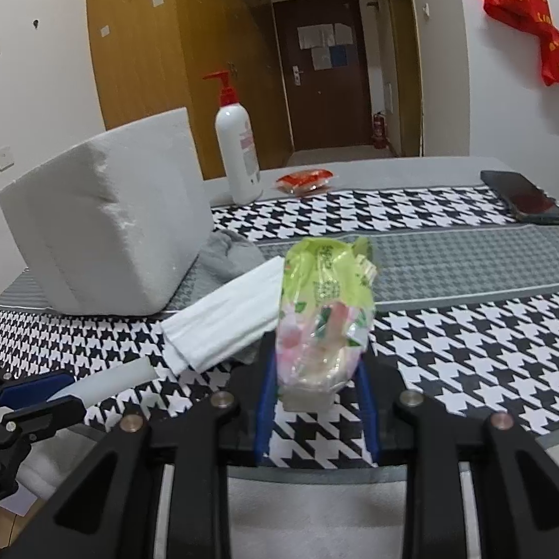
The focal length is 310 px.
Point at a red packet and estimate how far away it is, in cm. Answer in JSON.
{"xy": [303, 181], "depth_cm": 41.0}
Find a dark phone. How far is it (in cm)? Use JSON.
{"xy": [523, 197], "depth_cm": 32.1}
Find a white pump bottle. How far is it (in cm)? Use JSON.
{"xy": [239, 157], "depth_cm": 38.9}
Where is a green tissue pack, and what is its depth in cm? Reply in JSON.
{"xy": [325, 315], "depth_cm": 10.7}
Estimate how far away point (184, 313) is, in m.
0.219
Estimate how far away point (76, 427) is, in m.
0.144
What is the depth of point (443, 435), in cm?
6.1
